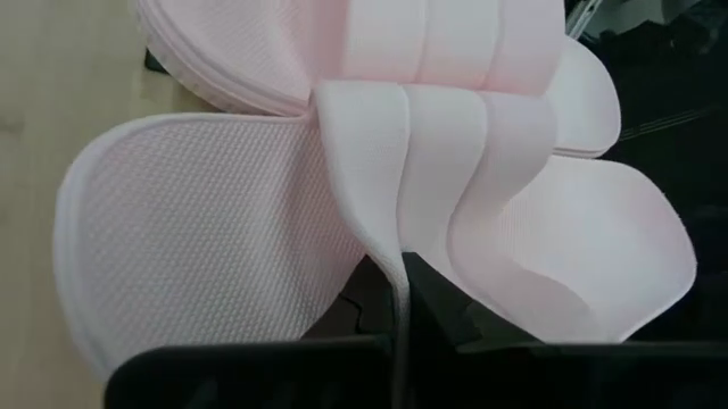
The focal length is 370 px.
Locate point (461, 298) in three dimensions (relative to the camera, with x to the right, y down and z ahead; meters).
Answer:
(0.019, 0.019, 0.075)

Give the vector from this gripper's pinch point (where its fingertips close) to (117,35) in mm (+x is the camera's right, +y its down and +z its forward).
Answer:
(-148, -114, 92)

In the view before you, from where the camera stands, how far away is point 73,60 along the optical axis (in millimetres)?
189

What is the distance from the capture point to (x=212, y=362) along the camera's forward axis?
0.035 meters

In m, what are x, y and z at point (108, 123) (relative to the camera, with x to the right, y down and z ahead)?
(-0.139, -0.045, 0.195)

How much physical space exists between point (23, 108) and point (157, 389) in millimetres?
213

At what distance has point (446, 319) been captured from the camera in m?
0.067

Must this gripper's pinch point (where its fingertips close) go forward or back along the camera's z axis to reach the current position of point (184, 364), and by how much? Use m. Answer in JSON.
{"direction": "back", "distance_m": 0.074}

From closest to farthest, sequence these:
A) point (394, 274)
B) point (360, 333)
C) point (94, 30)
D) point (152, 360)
point (152, 360) → point (360, 333) → point (394, 274) → point (94, 30)

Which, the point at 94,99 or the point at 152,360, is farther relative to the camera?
the point at 94,99

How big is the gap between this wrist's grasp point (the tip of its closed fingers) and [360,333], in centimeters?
4.9

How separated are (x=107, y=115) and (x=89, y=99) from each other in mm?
11

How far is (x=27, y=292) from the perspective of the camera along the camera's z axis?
17.1 cm

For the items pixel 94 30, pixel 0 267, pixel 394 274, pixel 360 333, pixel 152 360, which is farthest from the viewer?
pixel 94 30

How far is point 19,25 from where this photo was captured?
17.9 cm

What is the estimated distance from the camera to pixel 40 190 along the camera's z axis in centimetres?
17.7

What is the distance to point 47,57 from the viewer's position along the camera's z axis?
0.601 ft

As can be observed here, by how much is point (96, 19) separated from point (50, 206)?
0.337 feet

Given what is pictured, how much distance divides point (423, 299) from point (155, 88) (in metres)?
0.208

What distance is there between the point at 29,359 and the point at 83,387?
2.7cm

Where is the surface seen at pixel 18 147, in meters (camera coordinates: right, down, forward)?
(-0.166, -0.029, 0.174)

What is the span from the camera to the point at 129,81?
0.664ft

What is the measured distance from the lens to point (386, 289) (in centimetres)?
8.0

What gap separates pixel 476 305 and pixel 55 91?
224 mm

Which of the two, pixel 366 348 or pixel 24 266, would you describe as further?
pixel 24 266
